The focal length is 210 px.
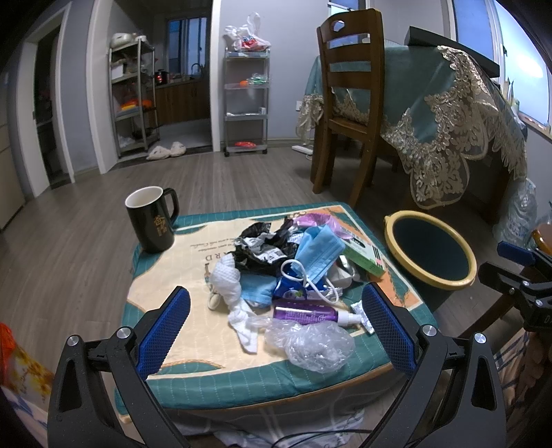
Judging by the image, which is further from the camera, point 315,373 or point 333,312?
point 333,312

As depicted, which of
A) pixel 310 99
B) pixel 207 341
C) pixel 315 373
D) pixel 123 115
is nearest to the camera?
pixel 315 373

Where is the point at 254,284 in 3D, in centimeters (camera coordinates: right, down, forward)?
(-3.2, 8.3, 30.1)

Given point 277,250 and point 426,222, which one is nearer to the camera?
point 277,250

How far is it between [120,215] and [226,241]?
34.21 inches

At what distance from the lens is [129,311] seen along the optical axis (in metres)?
0.267

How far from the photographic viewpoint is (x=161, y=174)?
1.303 m

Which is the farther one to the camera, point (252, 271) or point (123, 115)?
point (123, 115)

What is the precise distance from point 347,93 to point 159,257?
2.785 ft

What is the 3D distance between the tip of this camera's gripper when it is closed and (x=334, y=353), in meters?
0.143

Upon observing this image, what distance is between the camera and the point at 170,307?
0.085 m

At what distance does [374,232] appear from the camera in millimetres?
846

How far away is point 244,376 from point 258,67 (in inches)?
68.75

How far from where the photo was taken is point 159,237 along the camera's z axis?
1.196ft

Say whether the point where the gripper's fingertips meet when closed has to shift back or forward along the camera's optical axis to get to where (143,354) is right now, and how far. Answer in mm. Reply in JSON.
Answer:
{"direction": "back", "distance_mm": 74}

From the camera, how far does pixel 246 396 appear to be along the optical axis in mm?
191

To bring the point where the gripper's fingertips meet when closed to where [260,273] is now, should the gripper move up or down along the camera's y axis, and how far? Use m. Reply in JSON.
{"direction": "down", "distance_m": 0.032}

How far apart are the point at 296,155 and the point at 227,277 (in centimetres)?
149.6

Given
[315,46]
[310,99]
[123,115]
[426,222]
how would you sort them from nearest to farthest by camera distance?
[426,222] → [310,99] → [315,46] → [123,115]

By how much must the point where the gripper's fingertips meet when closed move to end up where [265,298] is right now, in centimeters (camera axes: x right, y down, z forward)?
(-1.6, 6.6, 15.9)

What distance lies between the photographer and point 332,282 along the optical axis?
0.301 metres

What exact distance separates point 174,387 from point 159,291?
0.561 ft

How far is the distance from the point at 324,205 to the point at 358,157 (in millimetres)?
1419

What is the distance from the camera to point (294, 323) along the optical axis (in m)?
0.251

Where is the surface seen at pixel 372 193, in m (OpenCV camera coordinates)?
(0.559, -0.196, 1.143)

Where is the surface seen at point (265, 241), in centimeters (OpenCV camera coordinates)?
(-1.7, 2.1, 32.5)

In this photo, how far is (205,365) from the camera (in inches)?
8.65
